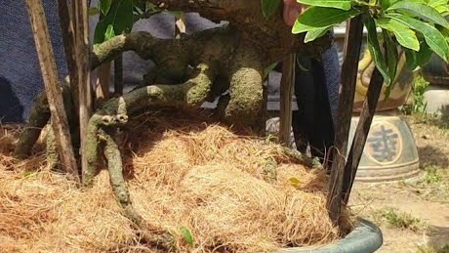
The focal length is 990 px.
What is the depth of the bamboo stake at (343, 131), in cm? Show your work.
Edge pixels: (356, 16), (331, 219)
Real span ≈ 25.3 cm
Span in pixels = √((356 − 331)² + (219 − 16)²) = 205 px
Depth = focal length × real span / span in pixels = 990 × 25.3 / 205 = 122.2 cm
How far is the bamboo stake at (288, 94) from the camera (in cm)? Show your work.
Edge pixels: (288, 54), (285, 145)
Real span ≈ 12.6 cm
Span in pixels = √((288 − 285)² + (145 − 54)²) = 91 px
Depth = focal length × real span / span in pixels = 990 × 12.6 / 91 = 137.1 cm
